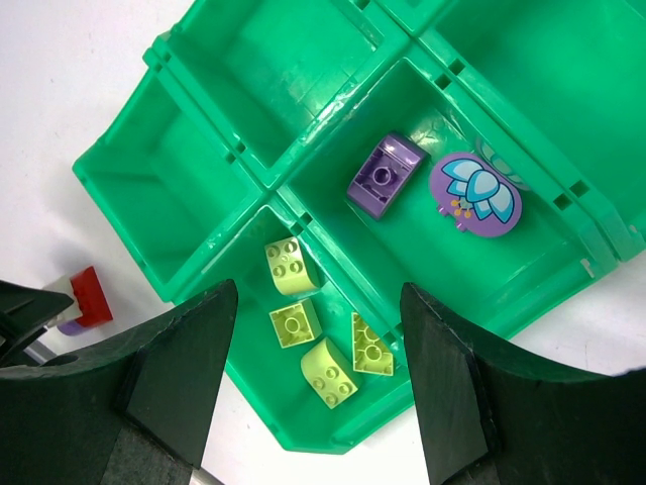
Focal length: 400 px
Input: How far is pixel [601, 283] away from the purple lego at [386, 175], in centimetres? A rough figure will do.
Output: They're about 16 cm apart.
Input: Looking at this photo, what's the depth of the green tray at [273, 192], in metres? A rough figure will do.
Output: It's roughly 0.25 m from the lens.
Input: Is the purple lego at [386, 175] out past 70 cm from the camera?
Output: Nope.
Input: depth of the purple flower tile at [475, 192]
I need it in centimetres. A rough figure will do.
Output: It's about 26 cm away.
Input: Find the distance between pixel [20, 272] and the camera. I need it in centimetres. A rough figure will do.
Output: Roughly 48 cm.
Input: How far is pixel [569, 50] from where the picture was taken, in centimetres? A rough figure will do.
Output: Maybe 26 cm.
